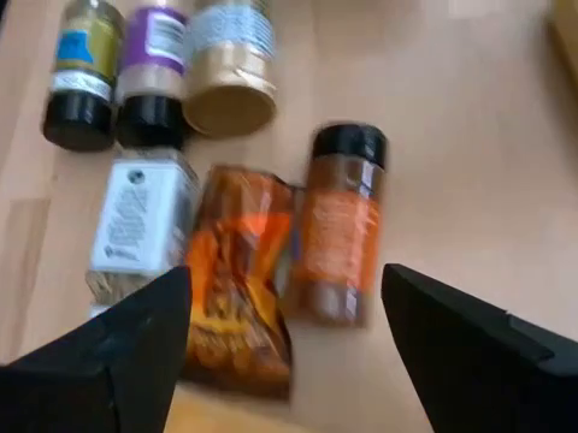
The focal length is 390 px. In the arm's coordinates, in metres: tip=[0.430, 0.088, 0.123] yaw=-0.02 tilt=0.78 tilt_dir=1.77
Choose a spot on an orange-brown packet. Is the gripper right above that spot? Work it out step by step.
Orange-brown packet: at (239, 348)
Where the gripper would land: (314, 331)
Offset right in the picture ≈ -0.039 m
Offset up in the picture ≈ -0.010 m
Picture right, in the arm's axes = (cos(yaw), sin(yaw)) = (cos(-0.02), sin(-0.02)) = (1.000, -0.020)
Picture up, in the arm's axes = (-sin(yaw), cos(yaw)) = (0.020, 1.000)
Move = offset right · picture right + offset up · picture up = -0.039 · (1.000, -0.020) + (-0.010) · (0.020, 1.000) = (-0.039, -0.009) m
Target = tip + move = (0.430, 0.088) + (-0.039, -0.009) = (0.391, 0.079) m
Length of the move = √((-0.039)² + (-0.009)²) = 0.040 m
Lined up (within 0.02 m)? 0.040 ≥ 0.02, so no
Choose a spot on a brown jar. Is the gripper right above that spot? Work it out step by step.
Brown jar: at (329, 295)
Where the gripper would land: (314, 331)
Offset right in the picture ≈ 0.011 m
Offset up in the picture ≈ 0.012 m
Picture right, in the arm's axes = (cos(yaw), sin(yaw)) = (cos(-0.02), sin(-0.02)) = (1.000, -0.020)
Picture up, in the arm's axes = (-sin(yaw), cos(yaw)) = (0.020, 1.000)
Move = offset right · picture right + offset up · picture up = 0.011 · (1.000, -0.020) + 0.012 · (0.020, 1.000) = (0.011, 0.012) m
Target = tip + move = (0.430, 0.088) + (0.011, 0.012) = (0.441, 0.100) m
Length of the move = √(0.011² + 0.012²) = 0.016 m
Lined up (within 0.02 m)? 0.016 < 0.02, so yes
